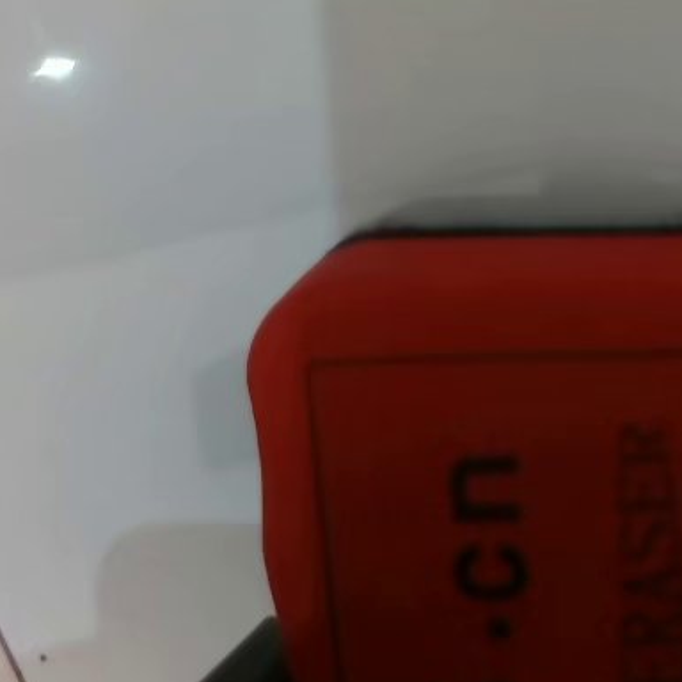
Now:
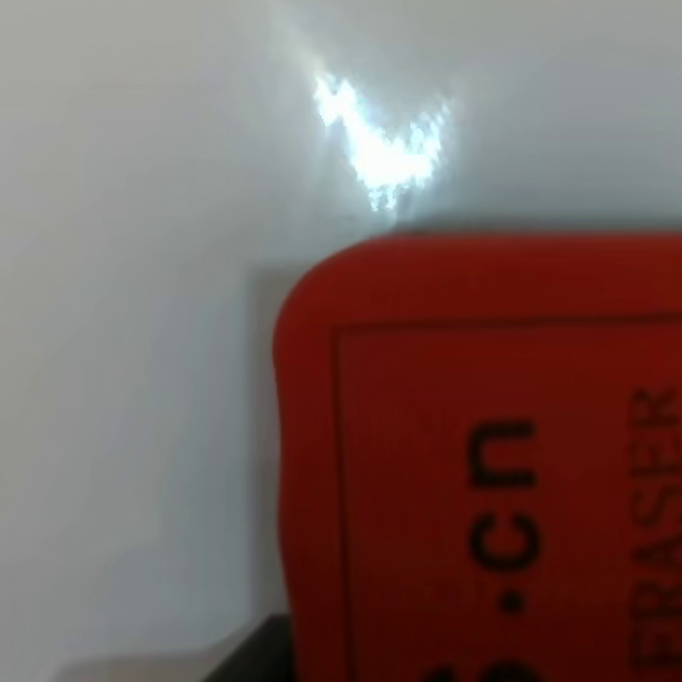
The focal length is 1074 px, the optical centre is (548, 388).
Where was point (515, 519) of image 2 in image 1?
moved
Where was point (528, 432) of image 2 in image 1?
moved
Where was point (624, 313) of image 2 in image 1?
moved
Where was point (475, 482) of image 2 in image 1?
moved
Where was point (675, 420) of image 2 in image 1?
moved
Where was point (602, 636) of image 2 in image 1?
moved
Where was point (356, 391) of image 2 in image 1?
moved
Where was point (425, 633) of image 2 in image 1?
moved
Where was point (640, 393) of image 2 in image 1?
moved
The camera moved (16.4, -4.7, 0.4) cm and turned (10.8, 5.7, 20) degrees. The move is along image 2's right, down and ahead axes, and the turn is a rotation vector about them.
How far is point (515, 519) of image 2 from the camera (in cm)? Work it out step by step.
Same point in image 1: it moved, so can't triangulate
Depth by eye ≈ 9.2 cm
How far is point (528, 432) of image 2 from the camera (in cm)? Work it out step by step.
Same point in image 1: it moved, so can't triangulate
Depth by eye ≈ 9.2 cm
